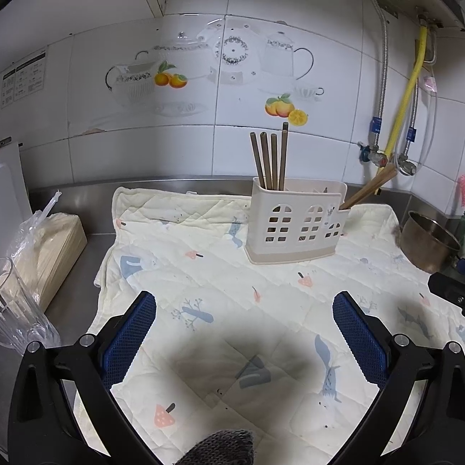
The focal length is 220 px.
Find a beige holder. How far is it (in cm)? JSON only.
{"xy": [296, 223], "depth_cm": 36.5}
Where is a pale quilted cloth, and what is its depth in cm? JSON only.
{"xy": [245, 346], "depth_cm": 25.2}
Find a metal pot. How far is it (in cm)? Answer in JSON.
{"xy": [427, 244], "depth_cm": 37.6}
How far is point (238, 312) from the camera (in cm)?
30.0
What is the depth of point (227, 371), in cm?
21.8
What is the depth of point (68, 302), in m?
0.264
